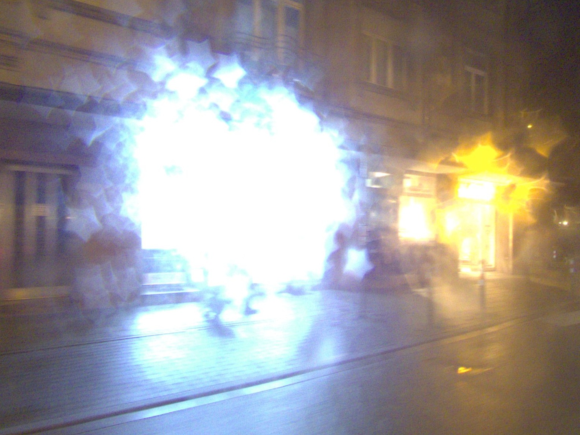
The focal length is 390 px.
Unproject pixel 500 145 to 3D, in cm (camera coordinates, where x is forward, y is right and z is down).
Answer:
(1358, 707, -234)

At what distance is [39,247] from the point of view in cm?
639

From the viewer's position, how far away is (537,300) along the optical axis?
27.2 feet

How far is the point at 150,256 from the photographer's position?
7.82 meters

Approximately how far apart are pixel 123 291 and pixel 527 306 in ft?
24.5

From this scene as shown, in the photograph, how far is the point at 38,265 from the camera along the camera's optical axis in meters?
6.39

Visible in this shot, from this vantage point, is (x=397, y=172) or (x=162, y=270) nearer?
(x=162, y=270)

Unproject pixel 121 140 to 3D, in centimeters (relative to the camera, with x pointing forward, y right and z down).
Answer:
(674, -299, -132)

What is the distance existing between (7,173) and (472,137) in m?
12.5

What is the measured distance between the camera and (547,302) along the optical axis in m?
8.18

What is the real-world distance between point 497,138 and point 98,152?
1255 centimetres

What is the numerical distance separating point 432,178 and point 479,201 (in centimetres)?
336

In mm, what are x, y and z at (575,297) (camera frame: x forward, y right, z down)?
(9141, 6456, 1738)

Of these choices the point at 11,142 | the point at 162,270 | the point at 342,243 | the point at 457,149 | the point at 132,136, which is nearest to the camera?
the point at 11,142

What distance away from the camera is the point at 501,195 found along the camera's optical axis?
45.4ft

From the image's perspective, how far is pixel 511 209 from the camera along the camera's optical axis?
13673mm

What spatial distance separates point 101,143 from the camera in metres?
6.58

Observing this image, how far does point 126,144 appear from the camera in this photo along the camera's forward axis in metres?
6.81

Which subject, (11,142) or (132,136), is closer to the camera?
(11,142)

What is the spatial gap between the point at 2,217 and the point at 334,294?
652 cm

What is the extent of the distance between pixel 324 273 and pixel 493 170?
20.2 ft

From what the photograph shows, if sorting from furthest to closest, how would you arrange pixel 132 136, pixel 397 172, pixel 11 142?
pixel 397 172, pixel 132 136, pixel 11 142

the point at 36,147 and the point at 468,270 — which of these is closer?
the point at 36,147
